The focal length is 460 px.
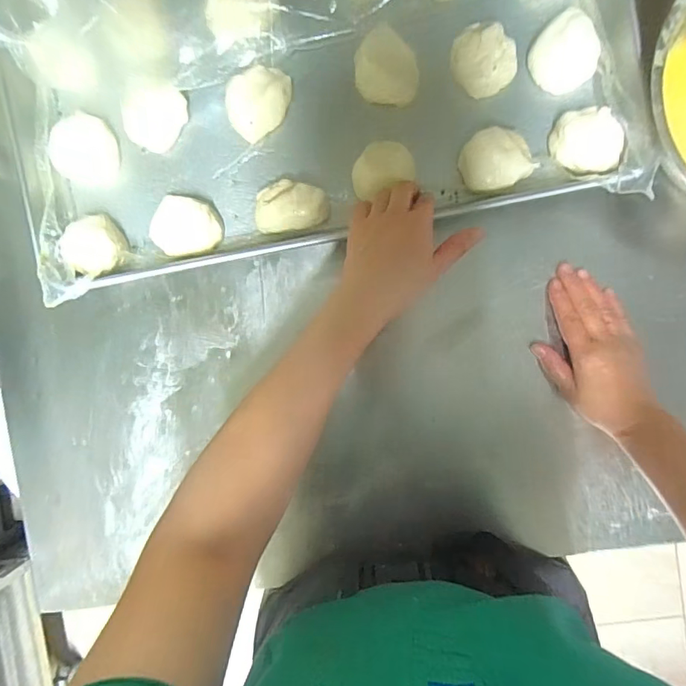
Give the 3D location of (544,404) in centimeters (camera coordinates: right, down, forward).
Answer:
(20.9, 6.4, 47.9)

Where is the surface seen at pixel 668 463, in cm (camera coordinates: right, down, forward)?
(27.7, 10.3, 39.2)

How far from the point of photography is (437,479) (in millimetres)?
482

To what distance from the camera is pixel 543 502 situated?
480mm

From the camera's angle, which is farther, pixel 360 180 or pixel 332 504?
pixel 332 504

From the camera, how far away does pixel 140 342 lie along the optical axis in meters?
0.50

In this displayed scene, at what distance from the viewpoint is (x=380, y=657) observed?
0.21 m

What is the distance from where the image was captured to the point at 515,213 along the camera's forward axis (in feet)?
1.53

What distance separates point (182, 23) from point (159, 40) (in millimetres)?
29

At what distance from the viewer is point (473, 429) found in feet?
1.59

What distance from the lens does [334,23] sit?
0.45 meters

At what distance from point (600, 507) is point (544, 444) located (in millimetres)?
88

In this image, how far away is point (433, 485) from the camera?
48.1 centimetres

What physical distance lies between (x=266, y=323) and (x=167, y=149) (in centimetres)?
21.0

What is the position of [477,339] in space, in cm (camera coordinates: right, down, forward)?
(14.1, -0.3, 48.1)

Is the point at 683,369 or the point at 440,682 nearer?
the point at 440,682

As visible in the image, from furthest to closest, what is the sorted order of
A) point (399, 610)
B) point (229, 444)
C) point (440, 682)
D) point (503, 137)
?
point (503, 137) → point (229, 444) → point (399, 610) → point (440, 682)

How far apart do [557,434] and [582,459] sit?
0.04 metres

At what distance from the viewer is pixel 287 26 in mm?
450

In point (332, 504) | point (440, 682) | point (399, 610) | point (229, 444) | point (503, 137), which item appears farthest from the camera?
point (332, 504)

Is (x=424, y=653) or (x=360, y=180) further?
(x=360, y=180)

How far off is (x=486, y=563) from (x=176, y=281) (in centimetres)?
41.1

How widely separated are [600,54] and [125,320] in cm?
54.7
